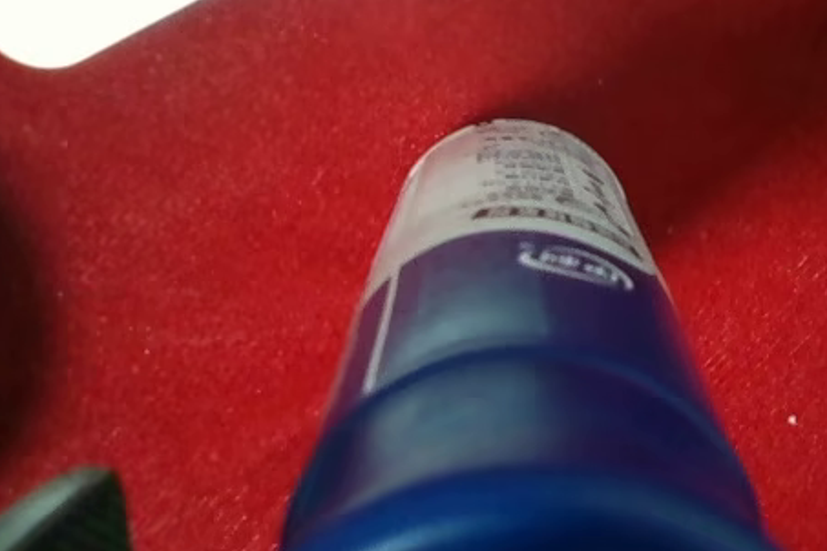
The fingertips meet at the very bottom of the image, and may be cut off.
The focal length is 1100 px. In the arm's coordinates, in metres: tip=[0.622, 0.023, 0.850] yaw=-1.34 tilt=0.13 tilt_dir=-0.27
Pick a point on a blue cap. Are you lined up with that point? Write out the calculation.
Blue cap: at (535, 544)
Where the gripper would land: (523, 231)
Offset right in the picture ≈ -0.007 m
Offset up in the picture ≈ 0.026 m (measured in the arm's xy plane; from this camera angle, the point appears below the landing spot)
Picture right, in the arm's axes = (cos(yaw), sin(yaw)) = (cos(-1.34), sin(-1.34)) = (0.229, -0.973)
Picture up, in the arm's axes = (-sin(yaw), cos(yaw)) = (0.973, 0.229)
Move = offset right · picture right + offset up · picture up = -0.007 · (0.229, -0.973) + 0.026 · (0.973, 0.229) = (0.024, 0.013) m
New position = tip + move = (0.622, 0.023) + (0.024, 0.013) = (0.646, 0.036) m
Length of the move = √(0.024² + 0.013²) = 0.027 m
Lined up (within 0.02 m)? 0.027 ≥ 0.02, so no
